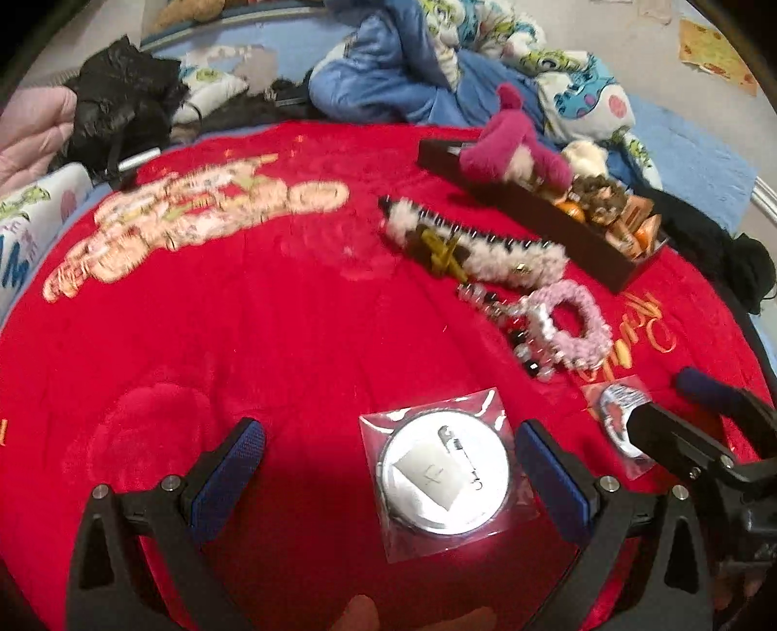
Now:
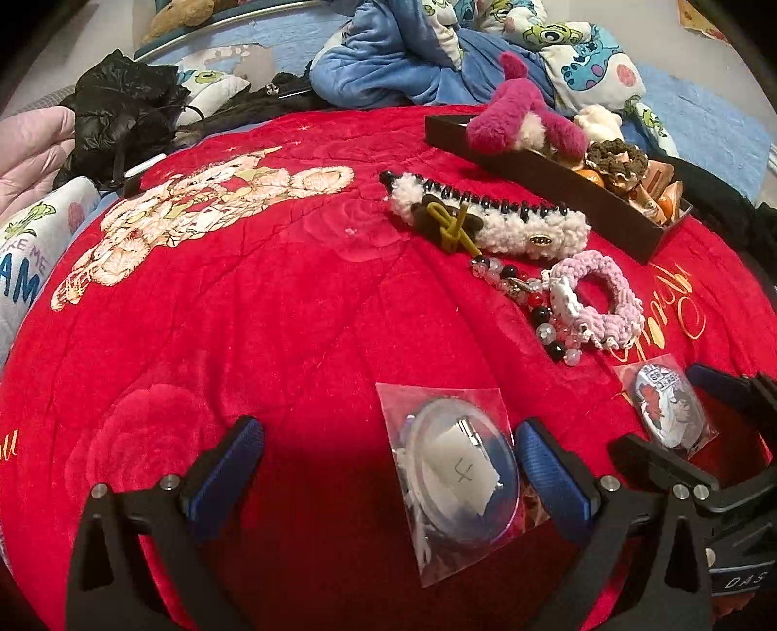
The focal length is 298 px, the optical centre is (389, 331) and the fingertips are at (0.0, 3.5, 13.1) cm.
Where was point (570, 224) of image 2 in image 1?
[549, 256]
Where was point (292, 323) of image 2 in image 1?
[292, 333]
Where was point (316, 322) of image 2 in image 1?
[316, 334]
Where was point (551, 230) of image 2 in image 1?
[531, 262]
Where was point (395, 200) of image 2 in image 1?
[391, 225]
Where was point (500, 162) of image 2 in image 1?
[488, 191]
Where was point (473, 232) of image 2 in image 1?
[461, 259]
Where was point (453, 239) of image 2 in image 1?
[443, 265]
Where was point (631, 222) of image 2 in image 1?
[605, 255]
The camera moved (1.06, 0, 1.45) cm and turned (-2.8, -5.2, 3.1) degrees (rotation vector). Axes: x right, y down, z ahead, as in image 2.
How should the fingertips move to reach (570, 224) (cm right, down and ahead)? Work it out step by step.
Same point in image 1: (549, 256)
Lens distortion: too large to triangulate
Depth ≈ 13.9 cm
Right of the camera ≈ 10.3 cm
Down from the camera ≈ -6.2 cm
Offset = (right, down, depth) - fingertips = (10.3, -6.2, 13.9) - (0.0, 3.5, 13.1) = (10.3, -9.7, 0.8) cm
Between the fingers? no
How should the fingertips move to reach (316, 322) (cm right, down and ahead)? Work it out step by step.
Same point in image 1: (316, 334)
Lens distortion: small
Corrected for the turn = (316, 334) rotated by (2.8, 5.2, -3.1) degrees = (344, 323)
Shift in x = 344 - 316 = 28 px
Pixels from centre = 344 - 389 = -45 px
Depth = (focal length * move right - pixels from centre * move ahead) / shift = (298 * 1.06 - (-45) * 1.45) / 28 = (315.88 - (-65.25)) / 28 = 381.13 / 28 = 13.6 cm
Right of the camera = (x - centre x) * depth / focal length = (316 - 389) * 13.6 / 298 = -3.3 cm
Down from the camera = (y - centre y) * depth / focal length = (322 - 331) * 13.6 / 298 = -0.4 cm
Offset = (right, down, depth) - fingertips = (-3.3, -0.4, 13.6) - (0.0, 3.5, 13.1) = (-3.3, -3.9, 0.5) cm
Between the fingers? no
